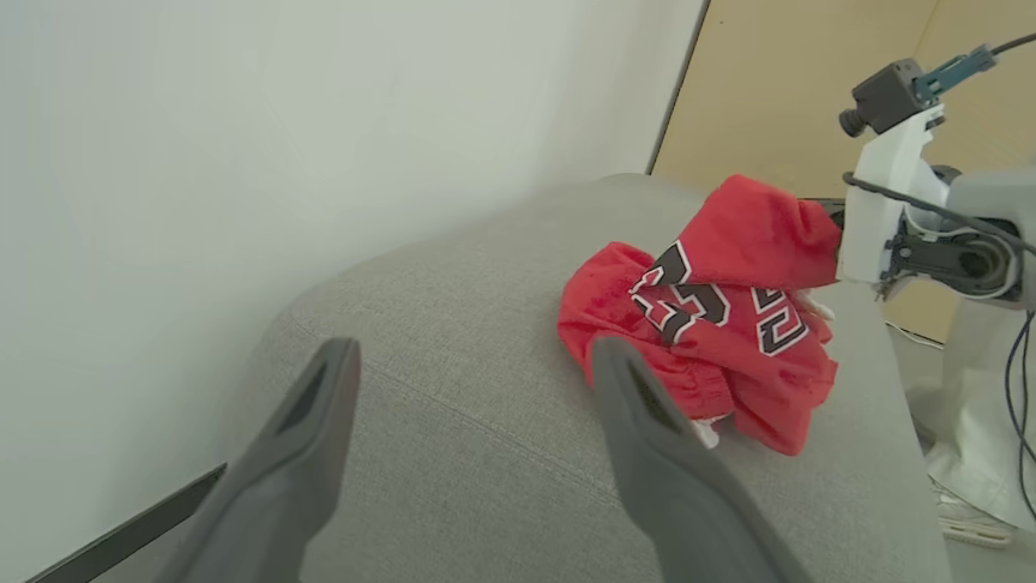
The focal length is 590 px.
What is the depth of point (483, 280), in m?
0.523
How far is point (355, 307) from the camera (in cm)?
46.5
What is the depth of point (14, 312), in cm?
40.3
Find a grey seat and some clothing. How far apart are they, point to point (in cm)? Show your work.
Grey seat: at (480, 554), depth: about 37.9 cm
Clothing: at (720, 323), depth: about 35.7 cm
Difference across the image: about 21.2 cm
Depth difference = 37.9 - 35.7 = 2.2 cm
Total distance = sqrt(difference across the image^2 + depth difference^2) = sqrt(21.2^2 + 2.2^2) = 21.3 cm
